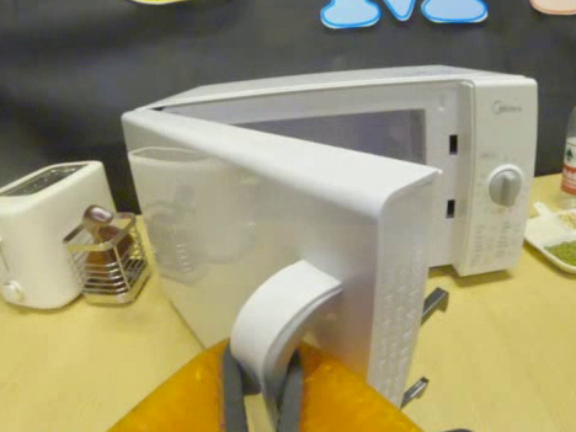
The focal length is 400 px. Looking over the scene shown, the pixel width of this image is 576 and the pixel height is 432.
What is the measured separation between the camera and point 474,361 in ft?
1.093

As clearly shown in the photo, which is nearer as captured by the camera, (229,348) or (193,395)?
(193,395)

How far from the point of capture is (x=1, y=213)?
38.5 centimetres

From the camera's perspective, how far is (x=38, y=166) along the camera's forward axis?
28.07 inches

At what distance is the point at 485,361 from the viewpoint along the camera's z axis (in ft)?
1.081

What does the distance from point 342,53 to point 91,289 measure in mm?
631

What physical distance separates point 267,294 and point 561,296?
0.438 meters

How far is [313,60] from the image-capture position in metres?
0.687

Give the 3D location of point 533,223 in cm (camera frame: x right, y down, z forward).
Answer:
(38.9, 2.7, 53.8)

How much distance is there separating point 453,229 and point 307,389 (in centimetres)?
38.2

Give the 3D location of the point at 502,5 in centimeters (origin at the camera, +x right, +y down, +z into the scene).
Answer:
(48.1, -48.9, 64.2)

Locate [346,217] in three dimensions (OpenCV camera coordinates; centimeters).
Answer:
(1.7, 0.1, 11.3)

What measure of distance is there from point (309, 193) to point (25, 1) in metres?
0.859

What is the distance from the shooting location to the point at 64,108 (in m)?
0.668

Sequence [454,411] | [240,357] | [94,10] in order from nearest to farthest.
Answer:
[240,357], [454,411], [94,10]

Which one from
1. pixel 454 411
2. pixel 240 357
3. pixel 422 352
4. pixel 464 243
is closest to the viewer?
pixel 240 357

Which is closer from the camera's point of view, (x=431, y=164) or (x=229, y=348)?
(x=229, y=348)

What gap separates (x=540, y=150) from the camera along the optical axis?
748mm

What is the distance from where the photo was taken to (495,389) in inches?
11.53

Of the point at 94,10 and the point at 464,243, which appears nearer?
the point at 464,243

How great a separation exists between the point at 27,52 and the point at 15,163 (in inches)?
10.86

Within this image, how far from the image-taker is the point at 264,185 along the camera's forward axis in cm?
14.8

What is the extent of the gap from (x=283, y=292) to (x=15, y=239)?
16.86 inches
